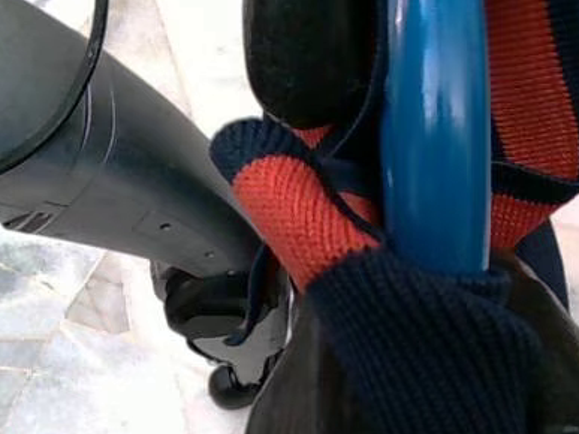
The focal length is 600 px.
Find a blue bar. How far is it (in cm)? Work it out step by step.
Pixel: (436, 130)
Opposite edges: (383, 116), (488, 116)
Apparent span = 488 - 383 = 105 px
Real span ≈ 1.1 cm
Distance = focal length * real span / apparent span = 600 * 1.1 / 105 = 6.3 cm
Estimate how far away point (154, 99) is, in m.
0.298
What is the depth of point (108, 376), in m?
0.824
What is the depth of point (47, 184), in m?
0.261
